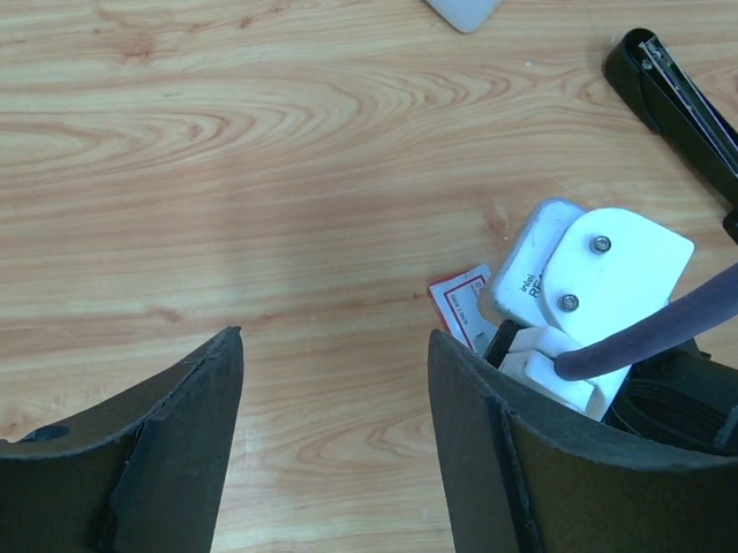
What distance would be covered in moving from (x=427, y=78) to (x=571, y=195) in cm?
12.1

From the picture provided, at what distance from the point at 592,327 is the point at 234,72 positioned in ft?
0.858

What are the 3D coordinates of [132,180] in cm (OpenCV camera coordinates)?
(-14.4, -5.8, 29.3)

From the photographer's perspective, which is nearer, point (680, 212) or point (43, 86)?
point (43, 86)

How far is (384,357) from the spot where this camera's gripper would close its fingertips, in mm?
162

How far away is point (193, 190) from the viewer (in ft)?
0.978

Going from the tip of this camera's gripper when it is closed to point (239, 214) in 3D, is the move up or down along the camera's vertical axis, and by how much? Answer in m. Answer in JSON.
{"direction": "up", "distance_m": 0.057}

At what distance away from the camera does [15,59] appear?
0.949 ft

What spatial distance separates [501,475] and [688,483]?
44 millimetres

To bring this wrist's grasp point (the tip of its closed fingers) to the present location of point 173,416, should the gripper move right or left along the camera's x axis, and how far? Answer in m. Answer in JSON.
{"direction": "left", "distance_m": 0.022}

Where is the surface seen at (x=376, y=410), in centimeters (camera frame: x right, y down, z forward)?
(0.4, 8.2, 30.3)

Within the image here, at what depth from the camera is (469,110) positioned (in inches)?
12.99

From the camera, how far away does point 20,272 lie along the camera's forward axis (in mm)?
279

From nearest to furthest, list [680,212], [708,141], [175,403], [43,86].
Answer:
[175,403]
[43,86]
[708,141]
[680,212]

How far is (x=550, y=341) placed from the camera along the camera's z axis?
0.149m

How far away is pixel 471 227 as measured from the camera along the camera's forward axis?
0.322m

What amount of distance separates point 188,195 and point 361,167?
0.108 m

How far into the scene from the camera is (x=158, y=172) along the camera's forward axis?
29.6cm

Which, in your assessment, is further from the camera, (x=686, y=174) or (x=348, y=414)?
(x=686, y=174)

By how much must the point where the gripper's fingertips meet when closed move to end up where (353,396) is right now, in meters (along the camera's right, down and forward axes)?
(0.001, 0.054, 0.153)

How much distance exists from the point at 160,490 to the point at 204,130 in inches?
10.53

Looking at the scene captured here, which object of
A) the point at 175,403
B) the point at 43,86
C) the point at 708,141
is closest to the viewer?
the point at 175,403

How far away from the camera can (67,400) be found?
276 mm

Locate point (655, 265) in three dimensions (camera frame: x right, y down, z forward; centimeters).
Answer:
(8.3, -0.3, 14.9)

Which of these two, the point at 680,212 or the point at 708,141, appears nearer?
the point at 708,141

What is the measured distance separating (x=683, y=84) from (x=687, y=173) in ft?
0.194

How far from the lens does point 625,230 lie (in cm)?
15.1
